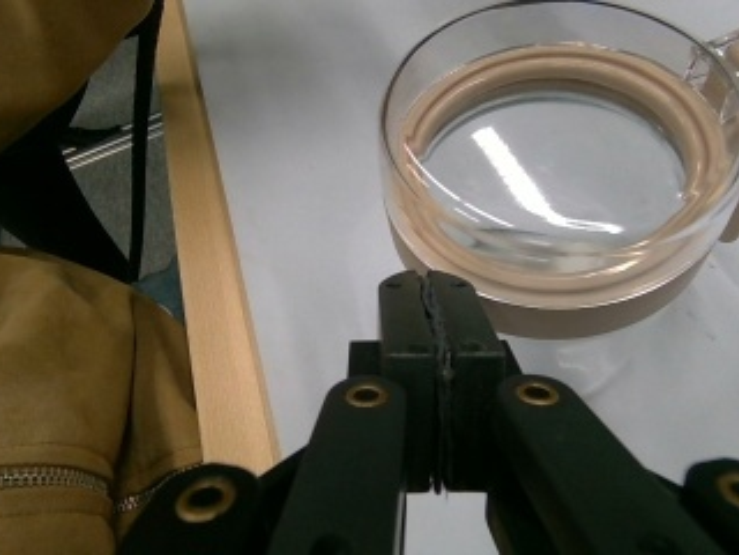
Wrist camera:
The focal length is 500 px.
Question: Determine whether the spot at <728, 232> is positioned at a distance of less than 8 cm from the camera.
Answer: No.

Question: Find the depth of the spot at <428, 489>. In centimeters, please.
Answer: 7.9 cm from the camera.

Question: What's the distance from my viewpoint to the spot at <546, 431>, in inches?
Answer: Around 2.4 in.

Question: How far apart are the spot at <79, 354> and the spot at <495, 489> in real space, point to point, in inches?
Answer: 8.2 in

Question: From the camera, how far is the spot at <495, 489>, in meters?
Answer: I'd say 0.073 m.

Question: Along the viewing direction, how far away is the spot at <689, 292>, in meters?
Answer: It's about 0.186 m away.

